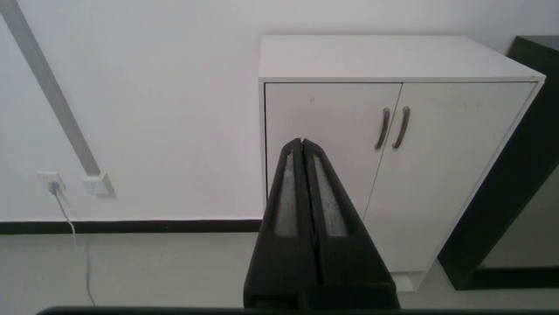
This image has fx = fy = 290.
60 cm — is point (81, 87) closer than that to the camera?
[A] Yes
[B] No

[B] No

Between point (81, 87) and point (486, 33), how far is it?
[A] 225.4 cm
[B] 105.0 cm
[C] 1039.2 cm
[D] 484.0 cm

[B] 105.0 cm

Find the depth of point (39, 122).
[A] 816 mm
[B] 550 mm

[A] 816 mm

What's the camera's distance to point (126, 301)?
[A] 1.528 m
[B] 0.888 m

[B] 0.888 m

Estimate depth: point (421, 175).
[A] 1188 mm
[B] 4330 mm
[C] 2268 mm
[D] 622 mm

[D] 622 mm

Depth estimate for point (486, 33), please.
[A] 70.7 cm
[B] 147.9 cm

[A] 70.7 cm

